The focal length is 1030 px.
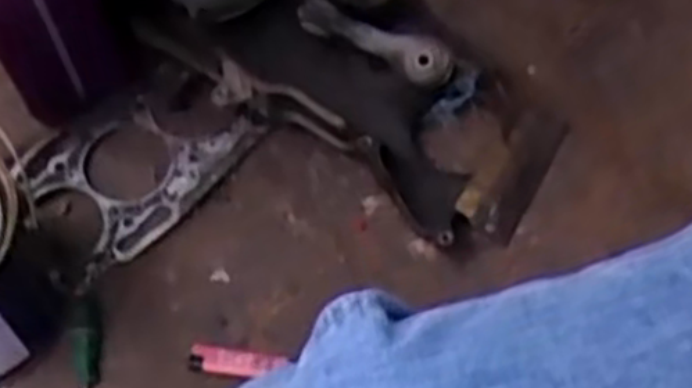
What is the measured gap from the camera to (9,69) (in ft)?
2.74

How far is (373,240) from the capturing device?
0.84 meters

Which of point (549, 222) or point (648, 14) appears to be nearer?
point (549, 222)

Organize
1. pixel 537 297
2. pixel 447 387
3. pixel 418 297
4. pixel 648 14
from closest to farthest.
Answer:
1. pixel 447 387
2. pixel 537 297
3. pixel 418 297
4. pixel 648 14

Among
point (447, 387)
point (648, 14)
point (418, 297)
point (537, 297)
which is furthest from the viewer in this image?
point (648, 14)

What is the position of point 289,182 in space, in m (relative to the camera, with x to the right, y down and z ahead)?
(-0.047, -0.010, 0.851)

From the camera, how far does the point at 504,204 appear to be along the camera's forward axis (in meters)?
0.83

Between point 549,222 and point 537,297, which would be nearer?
point 537,297

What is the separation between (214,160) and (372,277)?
16.5 centimetres

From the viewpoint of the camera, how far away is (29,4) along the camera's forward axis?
0.79 m

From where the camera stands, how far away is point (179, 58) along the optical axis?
0.85 m

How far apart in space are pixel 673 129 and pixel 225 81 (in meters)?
0.39

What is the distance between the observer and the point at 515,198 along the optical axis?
0.84 meters

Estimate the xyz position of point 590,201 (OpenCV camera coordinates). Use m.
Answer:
(0.202, 0.006, 0.852)

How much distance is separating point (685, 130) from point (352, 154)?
292mm

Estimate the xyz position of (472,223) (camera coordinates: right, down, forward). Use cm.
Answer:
(10.0, 2.4, 81.9)

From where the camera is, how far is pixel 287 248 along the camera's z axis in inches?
33.03

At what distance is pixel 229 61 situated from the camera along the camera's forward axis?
31.84 inches

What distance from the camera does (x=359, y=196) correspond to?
2.757 feet

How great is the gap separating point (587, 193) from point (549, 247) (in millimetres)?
61

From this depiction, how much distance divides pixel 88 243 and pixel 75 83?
0.13 meters

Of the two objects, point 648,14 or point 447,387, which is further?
point 648,14
